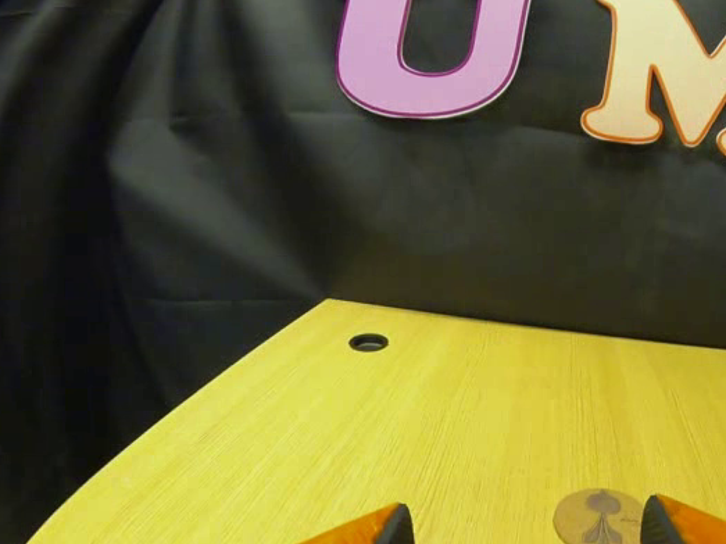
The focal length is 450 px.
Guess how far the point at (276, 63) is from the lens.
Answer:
I'd estimate 59.1 centimetres.
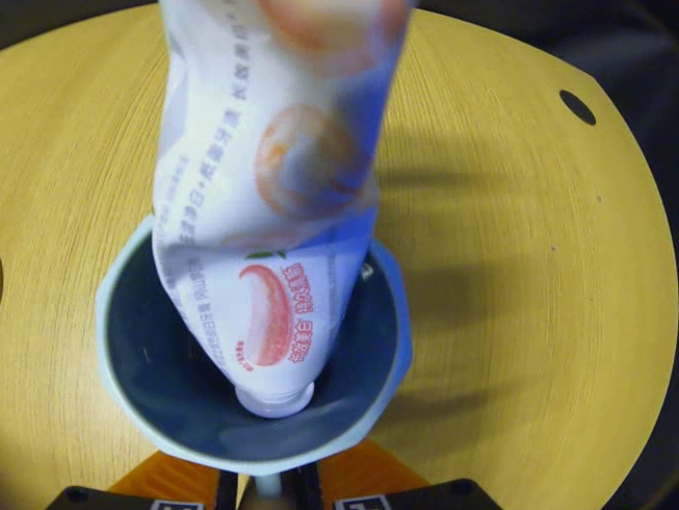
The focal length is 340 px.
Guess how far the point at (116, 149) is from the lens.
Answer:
I'd estimate 17.7 centimetres.
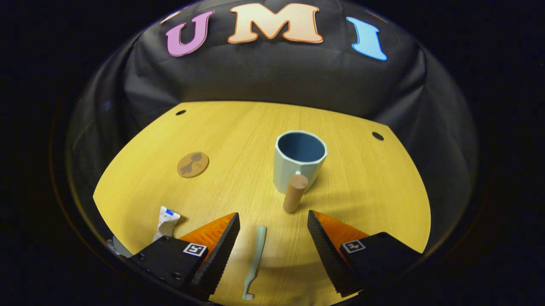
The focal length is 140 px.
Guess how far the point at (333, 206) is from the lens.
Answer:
I'd estimate 21.4 centimetres.
